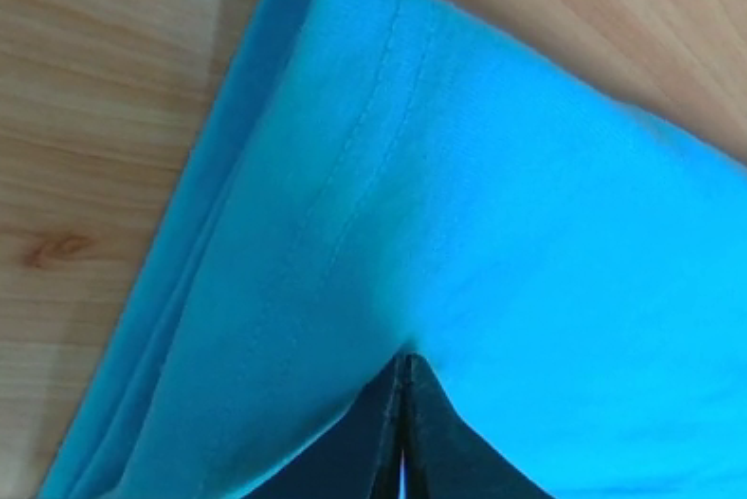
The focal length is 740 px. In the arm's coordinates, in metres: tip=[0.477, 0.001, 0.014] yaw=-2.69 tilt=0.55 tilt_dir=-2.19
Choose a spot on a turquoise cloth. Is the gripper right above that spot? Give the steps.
Turquoise cloth: at (689, 344)
Going straight down, the gripper lands at: (396, 370)
Gap right in the picture ≈ 0.092 m
Gap up in the picture ≈ -0.030 m (measured in the arm's xy plane; from this camera angle, the point appears above the landing spot)
Picture right, in the arm's axes = (cos(yaw), sin(yaw)) = (cos(-2.69), sin(-2.69)) = (-0.900, -0.436)
Picture up, in the arm's axes = (-sin(yaw), cos(yaw)) = (0.436, -0.900)
Move = gap right · picture right + gap up · picture up = 0.092 · (-0.900, -0.436) + (-0.030) · (0.436, -0.900) = (-0.096, -0.013) m
New position = tip + move = (0.477, 0.001) + (-0.096, -0.013) = (0.381, -0.012) m
Distance to move = √((-0.096)² + (-0.013)²) = 0.097 m
Lined up (within 0.02 m)? 0.097 ≥ 0.02, so no
